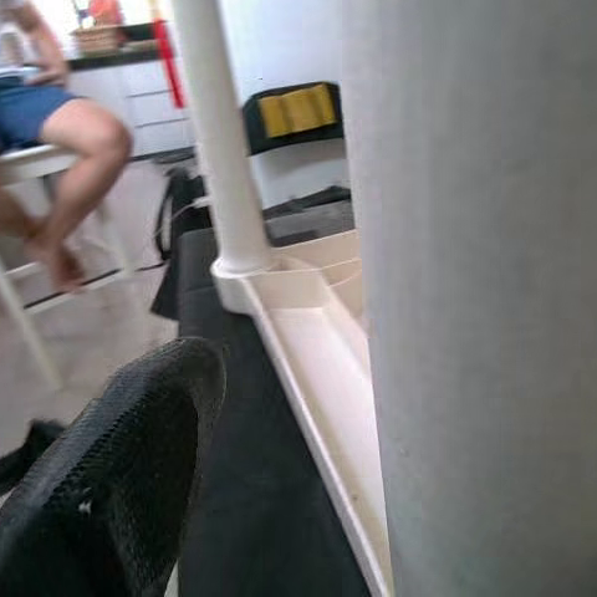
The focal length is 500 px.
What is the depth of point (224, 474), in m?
0.258
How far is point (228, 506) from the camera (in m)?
0.242
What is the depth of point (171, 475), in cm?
7.0
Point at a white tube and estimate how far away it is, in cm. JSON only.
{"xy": [215, 117], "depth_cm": 33.3}
